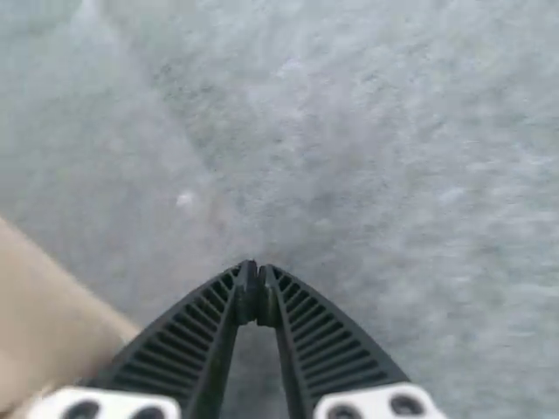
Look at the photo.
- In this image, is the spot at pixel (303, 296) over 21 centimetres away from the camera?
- no
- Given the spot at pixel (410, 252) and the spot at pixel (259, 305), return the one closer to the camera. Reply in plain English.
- Weighing the spot at pixel (410, 252) against the spot at pixel (259, 305) for camera distance, the nearer is the spot at pixel (259, 305).
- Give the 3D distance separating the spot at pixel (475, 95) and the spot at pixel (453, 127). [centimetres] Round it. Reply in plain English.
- In the real scene, the spot at pixel (475, 95) and the spot at pixel (453, 127) are separated by 3 centimetres, point to point.
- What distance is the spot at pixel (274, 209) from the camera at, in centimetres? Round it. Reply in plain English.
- Judging by eye, the spot at pixel (274, 209) is 17 centimetres from the camera.
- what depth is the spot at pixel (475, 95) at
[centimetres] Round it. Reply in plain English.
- The picture puts the spot at pixel (475, 95) at a depth of 22 centimetres.
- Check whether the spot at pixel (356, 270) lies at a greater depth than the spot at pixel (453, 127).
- no
